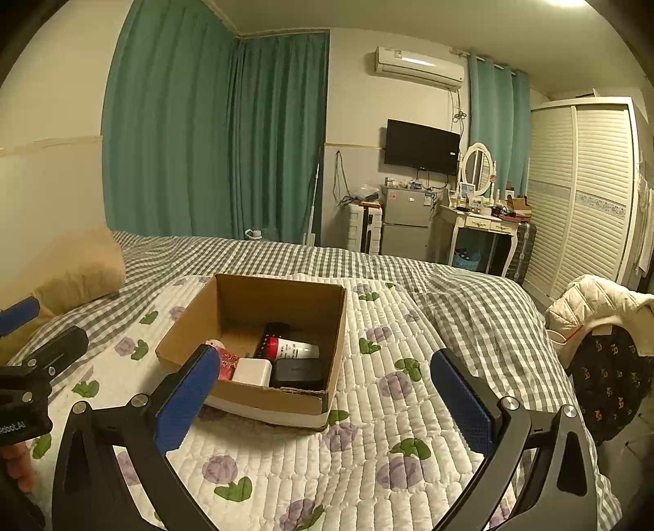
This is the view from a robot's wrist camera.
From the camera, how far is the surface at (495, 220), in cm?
185.1cm

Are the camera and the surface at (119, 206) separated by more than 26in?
Yes

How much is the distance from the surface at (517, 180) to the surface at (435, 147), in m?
1.073m

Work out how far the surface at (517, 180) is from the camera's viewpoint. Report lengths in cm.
202.3cm

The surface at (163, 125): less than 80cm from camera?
No

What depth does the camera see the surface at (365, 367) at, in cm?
35.8cm

